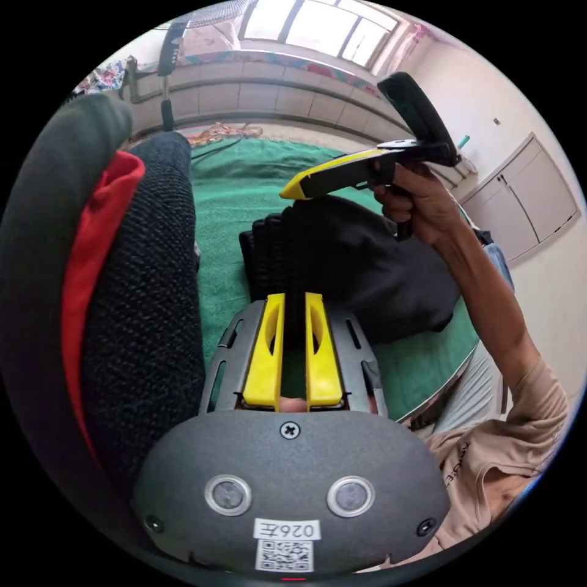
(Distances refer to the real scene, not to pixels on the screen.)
Give an estimate of the distance between the spot at (273, 155) and the spot at (276, 447). -> 70.8 cm or so.
At what distance from the camera does the green cover located at (239, 183) appear? -> 43.9 cm from the camera.
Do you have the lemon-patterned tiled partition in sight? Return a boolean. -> false
